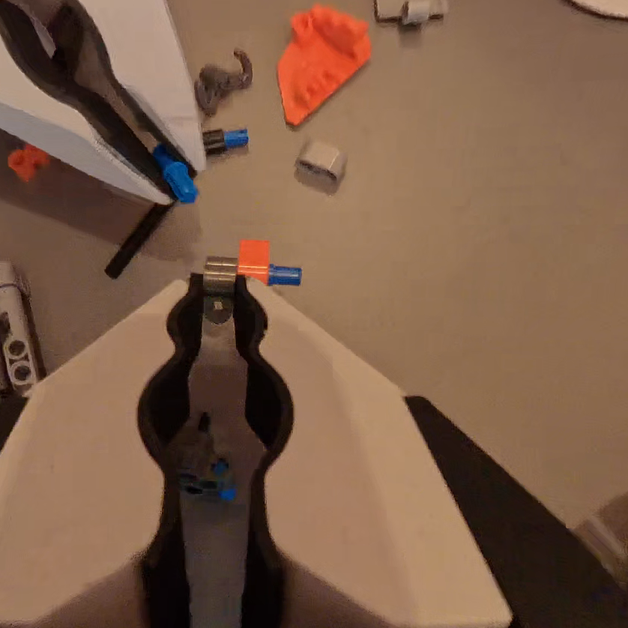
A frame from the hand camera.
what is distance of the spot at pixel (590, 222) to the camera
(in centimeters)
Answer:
20.4 cm.
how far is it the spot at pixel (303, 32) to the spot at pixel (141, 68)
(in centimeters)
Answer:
11.0 cm.
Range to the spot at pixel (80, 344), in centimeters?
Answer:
18.2 cm.
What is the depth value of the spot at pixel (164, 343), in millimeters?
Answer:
103 mm.
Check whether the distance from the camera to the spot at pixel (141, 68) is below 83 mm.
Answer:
No.
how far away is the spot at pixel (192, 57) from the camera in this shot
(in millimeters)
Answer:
221 mm.
